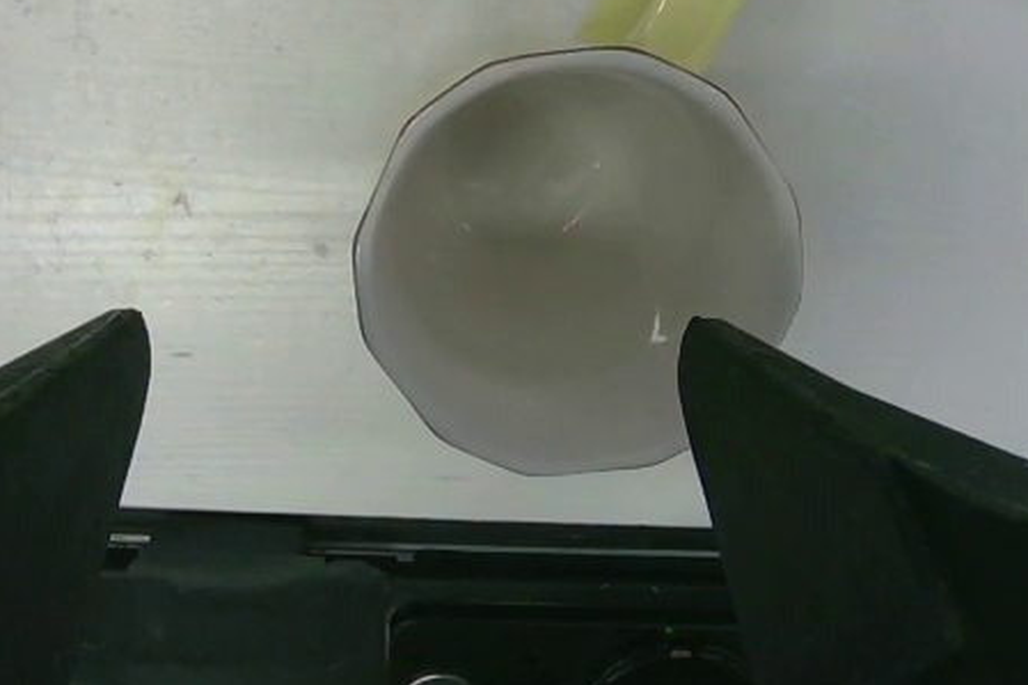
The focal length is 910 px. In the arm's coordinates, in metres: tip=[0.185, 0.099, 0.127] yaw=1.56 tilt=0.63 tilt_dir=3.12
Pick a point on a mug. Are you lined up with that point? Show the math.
Mug: pixel (584, 198)
Spot straight below the gripper: (413, 287)
Gap right in the image ≈ 0.052 m
Gap up in the image ≈ -0.006 m, after correcting for the viewing angle (in raw pixels, the point is above the landing spot)
Image right, in the arm's axes = (cos(yaw), sin(yaw)) = (cos(1.56), sin(1.56)) = (0.011, 1.000)
Image up, in the arm's axes = (-sin(yaw), cos(yaw)) = (-1.000, 0.011)
Move = gap right × image right + gap up × image up = 0.052 × (0.011, 1.000) + (-0.006) × (-1.000, 0.011) = (0.007, 0.052) m
New position = tip + move = (0.185, 0.099) + (0.007, 0.052) = (0.192, 0.151) m
Length of the move = √(0.007² + 0.052²) = 0.052 m
Lined up (within 0.02 m)? 0.052 ≥ 0.02, so no
